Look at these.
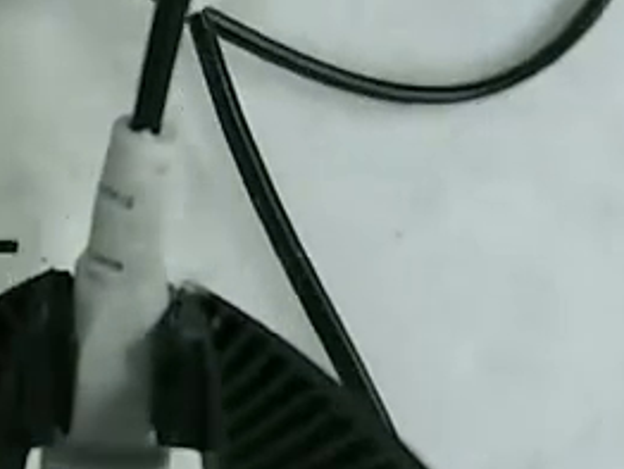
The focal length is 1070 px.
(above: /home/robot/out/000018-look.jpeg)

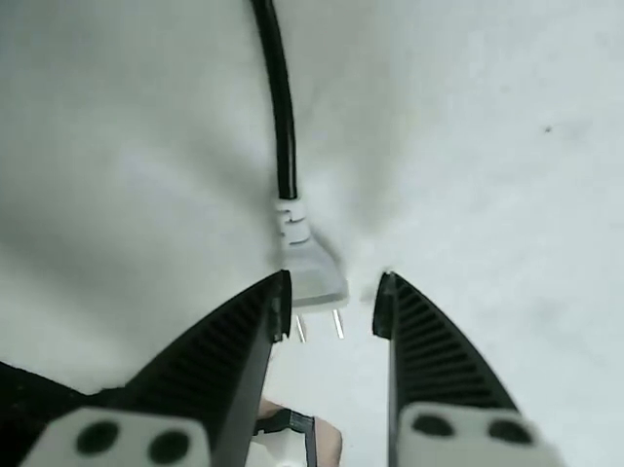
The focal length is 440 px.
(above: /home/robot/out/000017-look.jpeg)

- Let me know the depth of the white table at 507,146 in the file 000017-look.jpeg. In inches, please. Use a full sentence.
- Measured from the camera, the white table at 507,146 in the file 000017-look.jpeg is 4.3 in away.
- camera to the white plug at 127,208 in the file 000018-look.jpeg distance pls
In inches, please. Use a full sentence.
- The depth of the white plug at 127,208 in the file 000018-look.jpeg is 4.7 in.
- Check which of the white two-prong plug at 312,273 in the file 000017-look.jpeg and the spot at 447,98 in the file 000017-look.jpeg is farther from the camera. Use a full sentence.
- Between the white two-prong plug at 312,273 in the file 000017-look.jpeg and the spot at 447,98 in the file 000017-look.jpeg, the object deeper in the scene is the white two-prong plug at 312,273 in the file 000017-look.jpeg.
